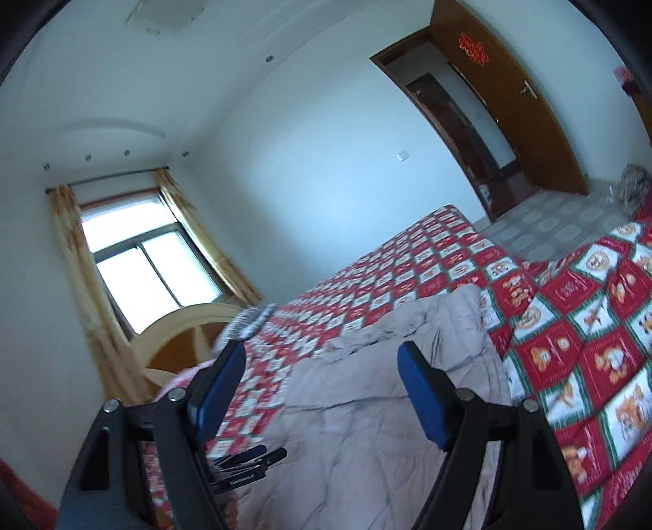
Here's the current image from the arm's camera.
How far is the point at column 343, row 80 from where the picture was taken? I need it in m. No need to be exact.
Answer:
about 1.92 meters
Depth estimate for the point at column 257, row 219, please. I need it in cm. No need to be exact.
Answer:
about 267 centimeters
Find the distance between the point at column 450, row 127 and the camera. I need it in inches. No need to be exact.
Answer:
about 114 inches
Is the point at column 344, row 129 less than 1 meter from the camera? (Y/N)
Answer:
N
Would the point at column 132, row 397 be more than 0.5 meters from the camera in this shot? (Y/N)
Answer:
Y
